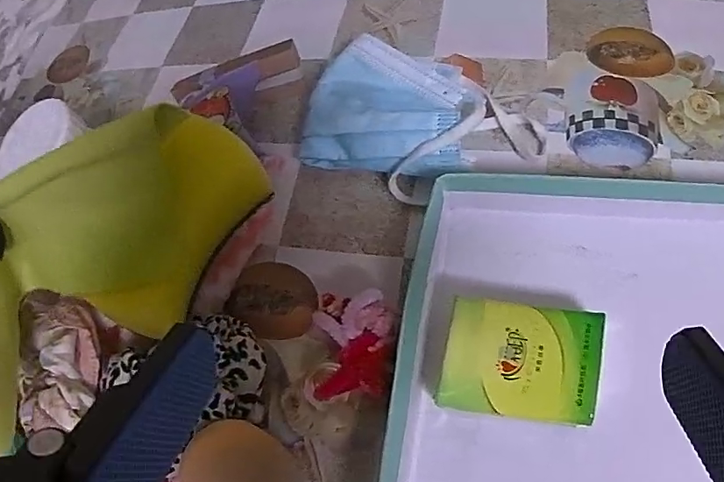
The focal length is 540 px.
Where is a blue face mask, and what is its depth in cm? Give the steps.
Pixel: (387, 111)
Opposite edges: (399, 198), (449, 65)
Size in the image = √((449 − 399)² + (198 − 65)²) = 142 px
Actual size ≈ 7.5 cm
Distance = focal length × actual size / size in the image = 540 × 7.5 / 142 = 28.5 cm
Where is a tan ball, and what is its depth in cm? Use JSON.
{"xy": [237, 475], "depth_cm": 18.3}
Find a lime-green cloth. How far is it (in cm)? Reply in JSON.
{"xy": [119, 218], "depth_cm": 17.9}
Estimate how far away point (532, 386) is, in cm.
19.2
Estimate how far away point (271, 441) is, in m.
0.20
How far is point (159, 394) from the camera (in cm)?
7.8
